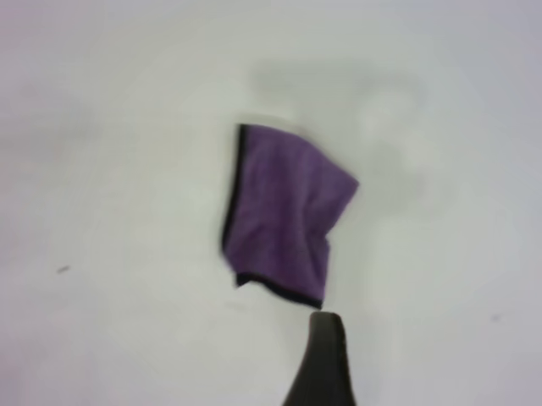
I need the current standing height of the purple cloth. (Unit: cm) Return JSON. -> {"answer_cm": 1.9}
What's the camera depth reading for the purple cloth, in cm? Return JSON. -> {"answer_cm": 40.5}
